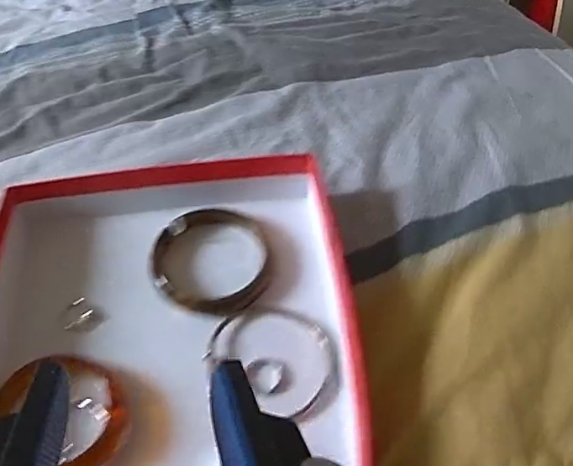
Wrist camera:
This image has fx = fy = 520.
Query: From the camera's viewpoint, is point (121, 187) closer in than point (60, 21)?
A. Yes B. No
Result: A
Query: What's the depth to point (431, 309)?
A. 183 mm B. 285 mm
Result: B
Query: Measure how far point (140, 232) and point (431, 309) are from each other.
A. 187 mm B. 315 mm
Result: A
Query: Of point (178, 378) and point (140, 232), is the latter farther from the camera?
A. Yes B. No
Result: A
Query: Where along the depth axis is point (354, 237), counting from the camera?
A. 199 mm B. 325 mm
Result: B
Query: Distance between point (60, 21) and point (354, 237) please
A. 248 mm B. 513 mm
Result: B
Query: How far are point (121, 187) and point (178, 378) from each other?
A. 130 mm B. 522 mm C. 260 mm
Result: A
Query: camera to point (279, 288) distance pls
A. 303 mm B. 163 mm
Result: A
